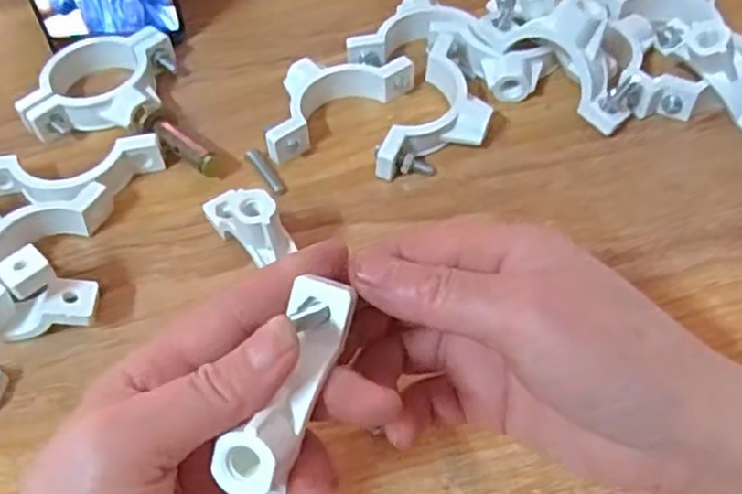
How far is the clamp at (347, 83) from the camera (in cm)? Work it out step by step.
Edge pixels: (266, 146), (411, 60)
Real span ≈ 8.8 cm
Apparent span = √((411 - 266)² + (146 - 60)²) = 169 px
Focal length ≈ 730 px
Depth = focal length × real span / apparent span = 730 × 8.8 / 169 = 38.0 cm
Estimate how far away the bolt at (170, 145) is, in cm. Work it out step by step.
Edge pixels: (136, 108), (214, 175)
Real span ≈ 5.2 cm
Apparent span = √((214 - 136)² + (175 - 108)²) = 103 px
Depth = focal length × real span / apparent span = 730 × 5.2 / 103 = 36.9 cm
